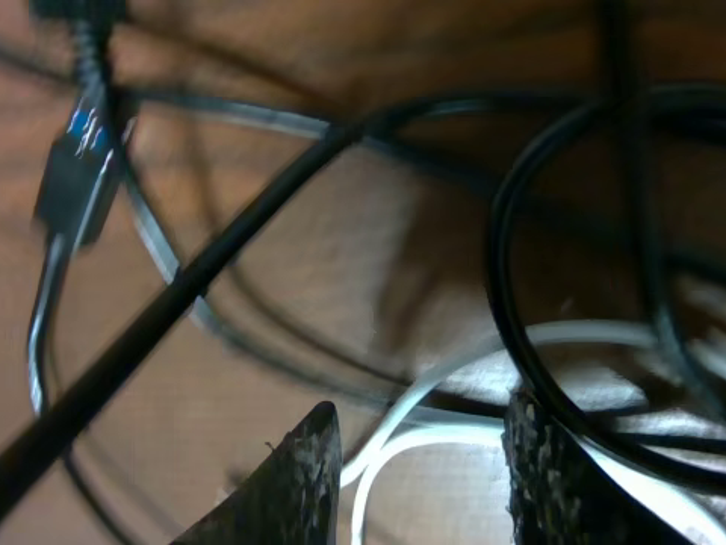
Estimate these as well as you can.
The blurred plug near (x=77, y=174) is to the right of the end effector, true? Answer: No.
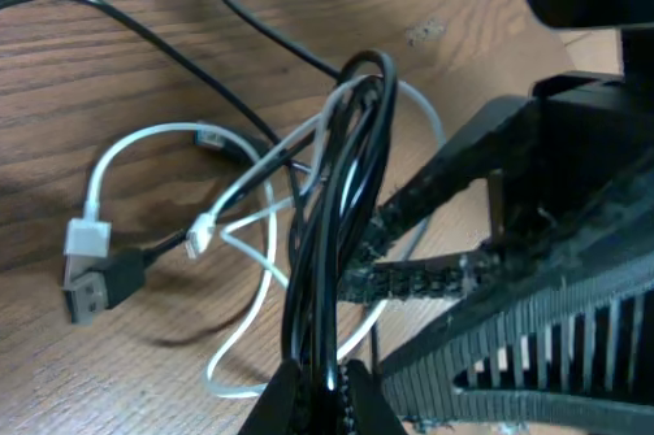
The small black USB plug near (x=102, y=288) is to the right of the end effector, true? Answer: No.
